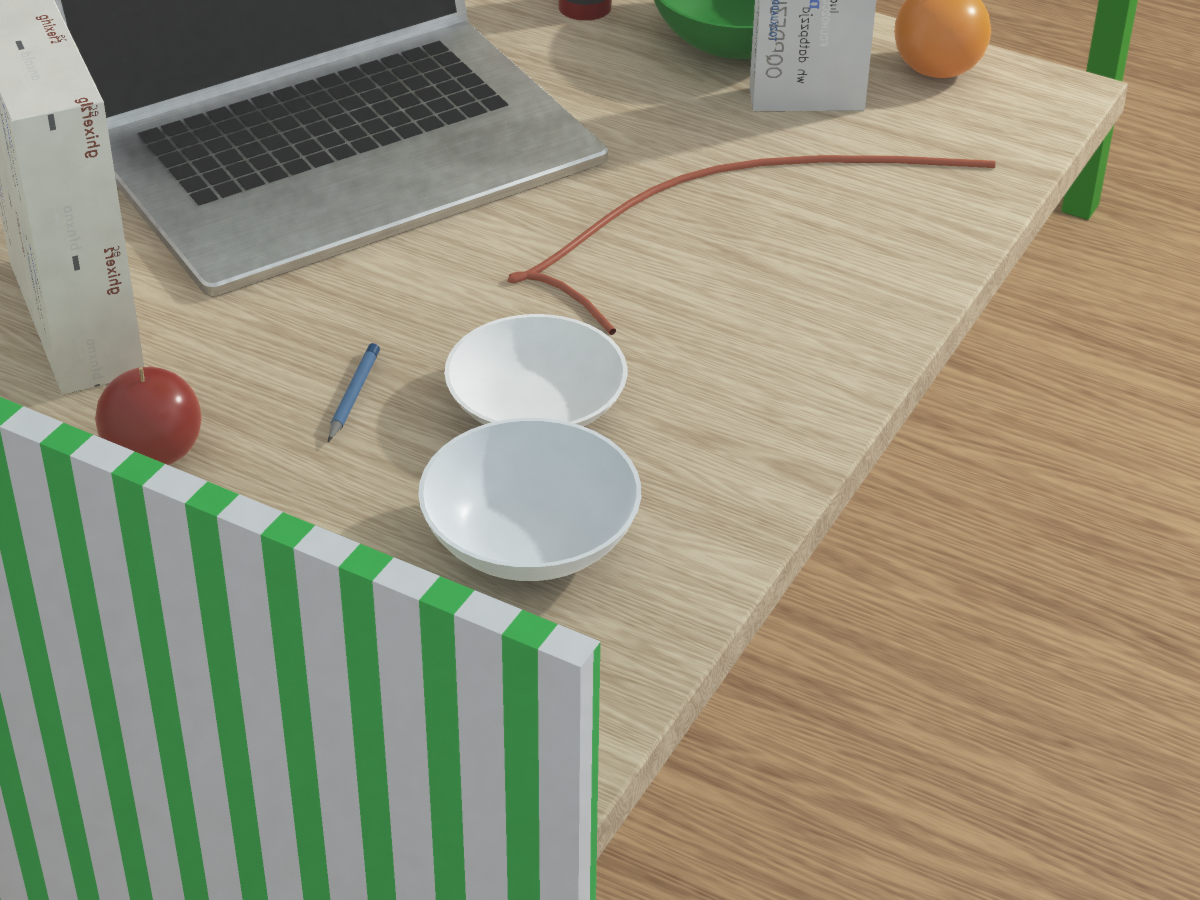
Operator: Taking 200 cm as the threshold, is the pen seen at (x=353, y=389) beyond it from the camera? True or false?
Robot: false
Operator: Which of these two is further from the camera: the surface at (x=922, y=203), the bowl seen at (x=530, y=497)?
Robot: the surface at (x=922, y=203)
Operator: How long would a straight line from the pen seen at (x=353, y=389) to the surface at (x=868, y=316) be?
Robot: around 37 cm
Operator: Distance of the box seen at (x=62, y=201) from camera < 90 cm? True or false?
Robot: false
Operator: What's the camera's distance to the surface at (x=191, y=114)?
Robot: around 176 cm
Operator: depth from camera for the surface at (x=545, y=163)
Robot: around 172 cm
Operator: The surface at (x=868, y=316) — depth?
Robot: around 160 cm
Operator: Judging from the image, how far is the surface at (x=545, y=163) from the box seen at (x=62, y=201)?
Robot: around 42 cm
